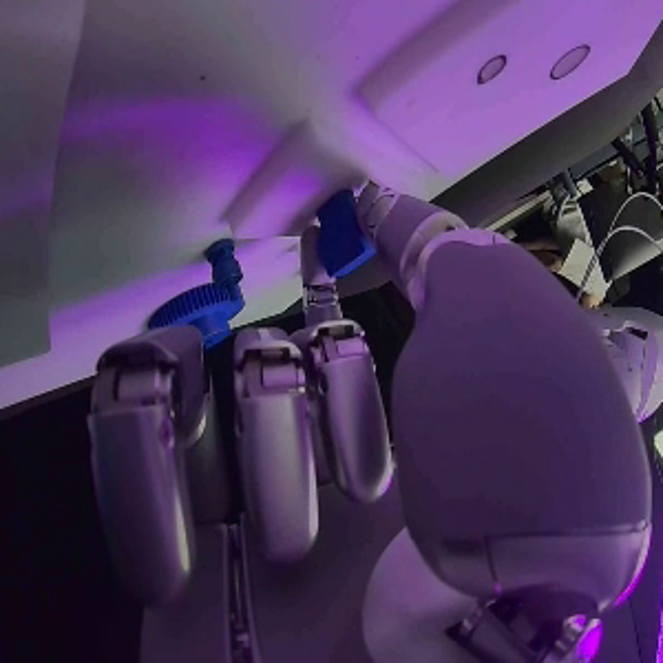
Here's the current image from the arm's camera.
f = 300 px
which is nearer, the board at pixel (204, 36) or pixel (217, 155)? board at pixel (204, 36)
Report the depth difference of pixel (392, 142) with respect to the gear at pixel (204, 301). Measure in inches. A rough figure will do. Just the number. -2
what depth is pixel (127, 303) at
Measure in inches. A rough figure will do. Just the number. 5
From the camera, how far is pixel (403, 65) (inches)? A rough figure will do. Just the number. 3
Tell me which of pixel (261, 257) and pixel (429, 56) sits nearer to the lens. pixel (429, 56)
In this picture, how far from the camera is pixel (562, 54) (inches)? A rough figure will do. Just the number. 3
